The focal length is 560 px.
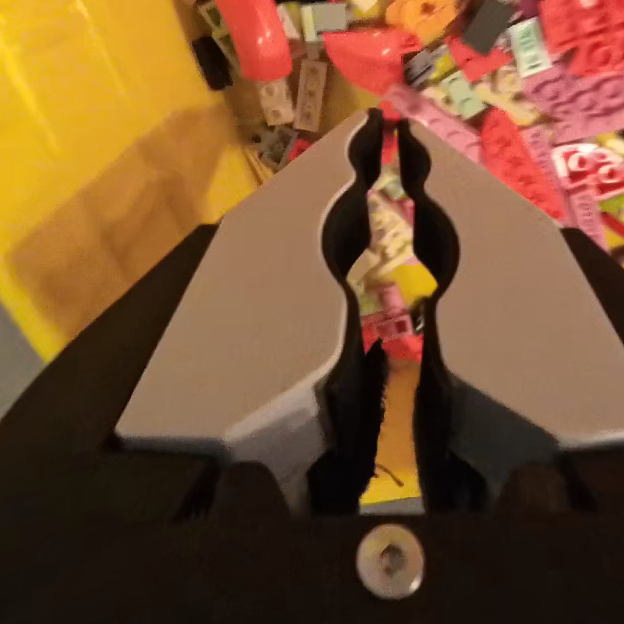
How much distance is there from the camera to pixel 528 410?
6.8cm

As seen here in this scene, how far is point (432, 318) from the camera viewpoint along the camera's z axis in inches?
3.17

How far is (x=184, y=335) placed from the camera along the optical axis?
0.271ft

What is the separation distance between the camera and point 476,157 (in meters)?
0.17

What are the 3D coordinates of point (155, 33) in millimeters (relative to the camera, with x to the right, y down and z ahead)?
(-43, -78, 150)

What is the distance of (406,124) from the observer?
12.4cm

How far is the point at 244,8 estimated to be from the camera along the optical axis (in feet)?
0.49

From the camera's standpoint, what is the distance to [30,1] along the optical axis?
11.3cm

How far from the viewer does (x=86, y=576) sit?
6.0 cm

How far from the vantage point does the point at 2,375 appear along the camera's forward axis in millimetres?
290
